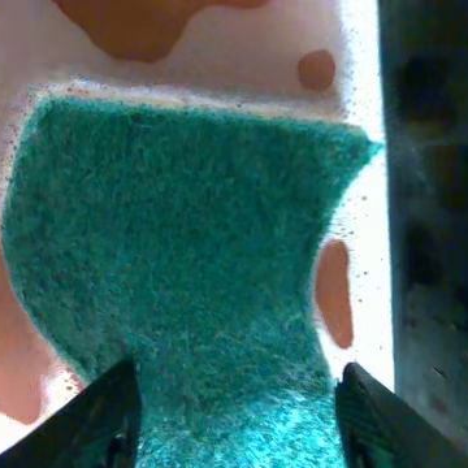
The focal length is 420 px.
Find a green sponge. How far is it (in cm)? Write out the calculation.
Pixel: (170, 203)
Edges: (9, 270), (311, 302)
Size in the image = √((311 − 9)² + (302 − 270)²) = 304 px
Actual size ≈ 6.9 cm
Depth = focal length × actual size ÷ size in the image = 420 × 6.9 ÷ 304 = 9.5 cm
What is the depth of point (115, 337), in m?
0.095
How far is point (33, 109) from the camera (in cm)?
9.0
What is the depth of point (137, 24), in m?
0.092
